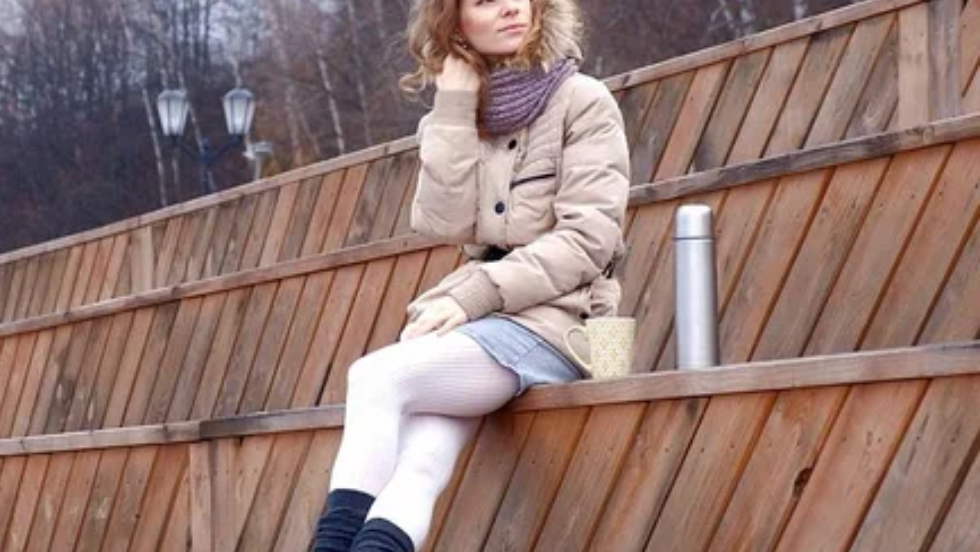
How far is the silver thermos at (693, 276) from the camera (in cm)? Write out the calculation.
Edges: (696, 203), (696, 369)
Actual size across the view ≈ 37.8 cm
Apparent size = 369 − 203 = 166 px
Focal length ≈ 2760 px
Distance from the camera = focal length × actual size ÷ apparent size = 2760 × 37.8 ÷ 166 = 628.5 cm
